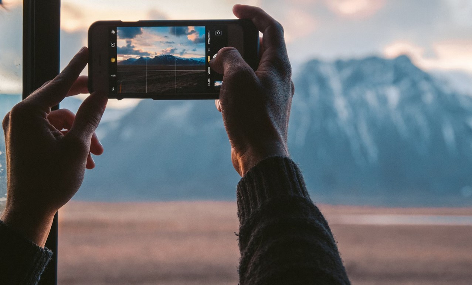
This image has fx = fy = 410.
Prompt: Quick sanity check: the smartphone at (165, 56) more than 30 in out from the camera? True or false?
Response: false

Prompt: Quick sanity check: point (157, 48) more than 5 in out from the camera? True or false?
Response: true

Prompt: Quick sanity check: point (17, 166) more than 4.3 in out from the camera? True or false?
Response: true

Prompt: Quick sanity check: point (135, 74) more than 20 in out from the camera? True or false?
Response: false

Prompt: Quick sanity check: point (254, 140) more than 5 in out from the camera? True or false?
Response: true

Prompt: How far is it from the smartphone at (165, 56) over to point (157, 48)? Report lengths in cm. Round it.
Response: The segment joining the smartphone at (165, 56) and point (157, 48) has a length of 1 cm.

